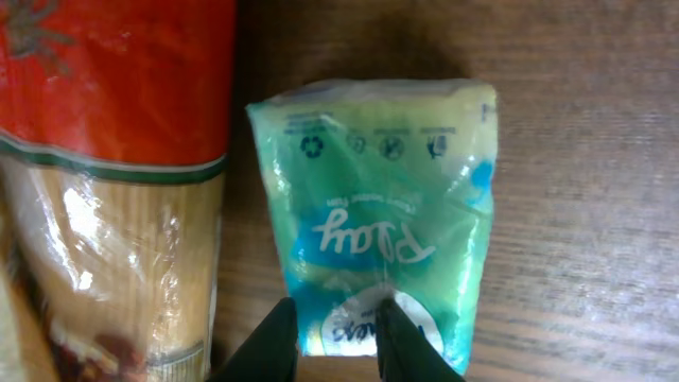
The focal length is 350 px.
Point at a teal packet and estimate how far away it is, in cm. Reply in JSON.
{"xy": [378, 148], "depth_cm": 7.2}
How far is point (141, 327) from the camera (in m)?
0.113
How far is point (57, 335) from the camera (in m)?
0.117
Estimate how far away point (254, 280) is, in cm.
13.3
